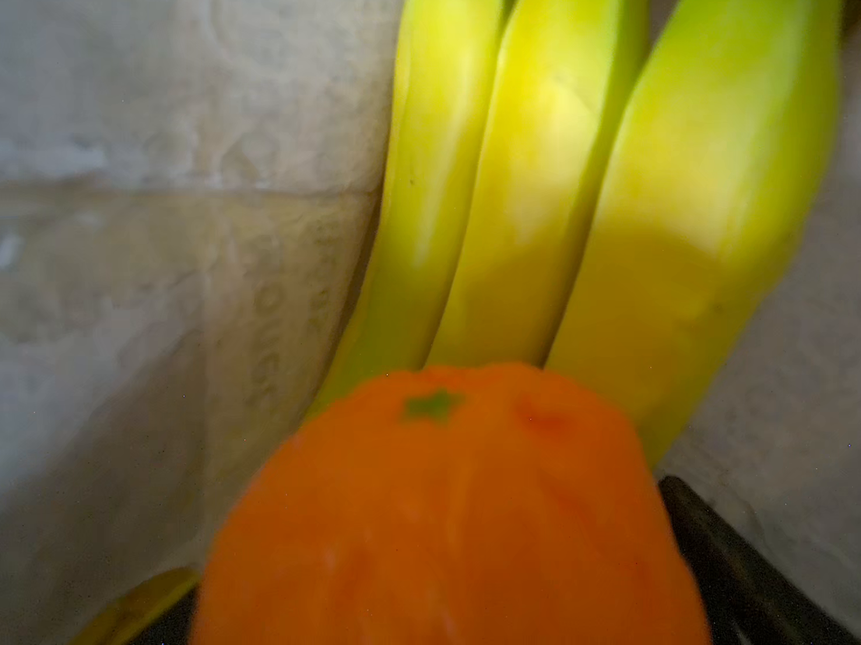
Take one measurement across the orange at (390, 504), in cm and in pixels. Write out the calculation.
Real size ≈ 6.6 cm
Endpoints: (238, 504), (661, 504)
Size in the image = 661 − 238 = 423 px
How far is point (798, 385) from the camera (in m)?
0.09
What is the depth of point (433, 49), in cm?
8.6
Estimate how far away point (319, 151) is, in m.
0.10
